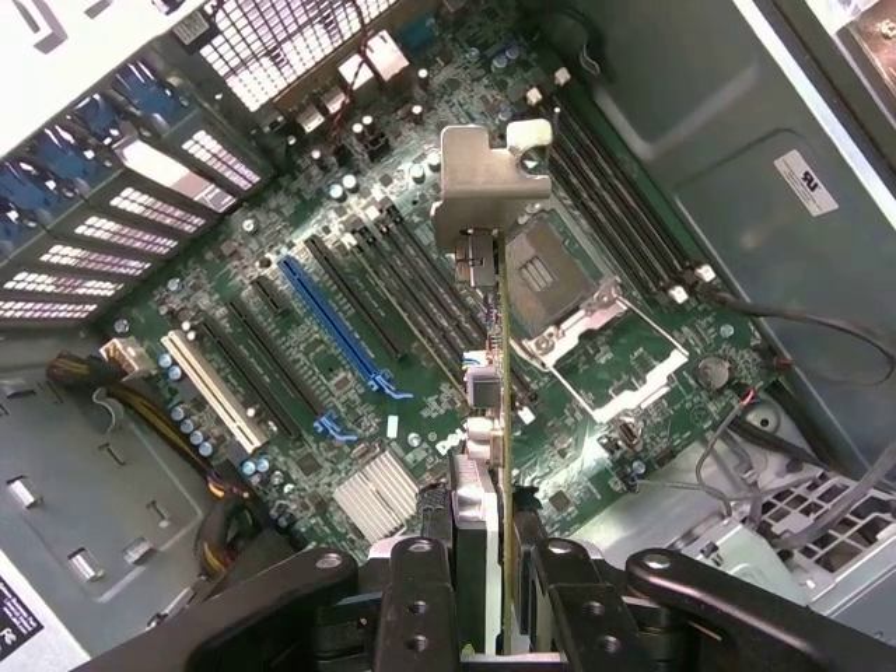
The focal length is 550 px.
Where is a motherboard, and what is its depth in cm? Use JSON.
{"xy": [312, 336], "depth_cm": 33.6}
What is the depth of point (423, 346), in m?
0.337
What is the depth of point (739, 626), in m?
0.086
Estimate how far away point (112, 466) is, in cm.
27.6
